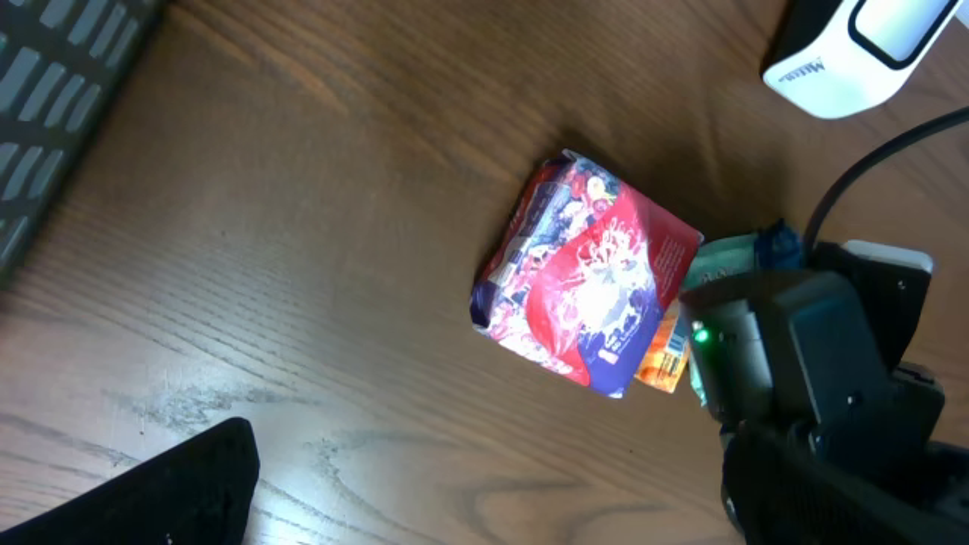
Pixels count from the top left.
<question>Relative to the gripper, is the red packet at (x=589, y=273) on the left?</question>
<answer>No</answer>
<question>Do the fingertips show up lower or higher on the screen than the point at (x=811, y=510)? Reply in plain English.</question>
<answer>The fingertips are higher in the shot.</answer>
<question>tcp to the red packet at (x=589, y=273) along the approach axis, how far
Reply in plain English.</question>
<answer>To be level with the red packet at (x=589, y=273), the gripper must still advance 20.8 cm.</answer>
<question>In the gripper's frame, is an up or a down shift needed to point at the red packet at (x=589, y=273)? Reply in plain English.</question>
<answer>In gripper coordinates, the vertical direction toward the red packet at (x=589, y=273) is down.</answer>
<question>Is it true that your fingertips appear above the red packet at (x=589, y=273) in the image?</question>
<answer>No.</answer>
